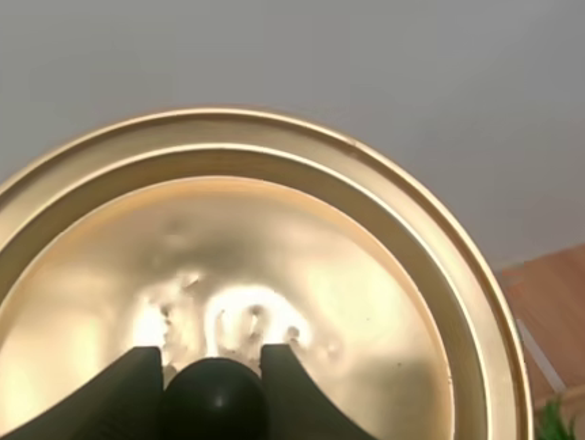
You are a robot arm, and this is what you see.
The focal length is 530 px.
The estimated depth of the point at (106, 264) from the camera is 14.7 cm.
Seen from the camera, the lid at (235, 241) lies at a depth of 15.2 cm.
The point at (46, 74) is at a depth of 27.3 cm.
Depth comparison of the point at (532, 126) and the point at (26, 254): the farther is the point at (532, 126).
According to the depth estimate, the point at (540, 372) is 51.2 cm from the camera.
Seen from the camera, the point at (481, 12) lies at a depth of 33.4 cm.
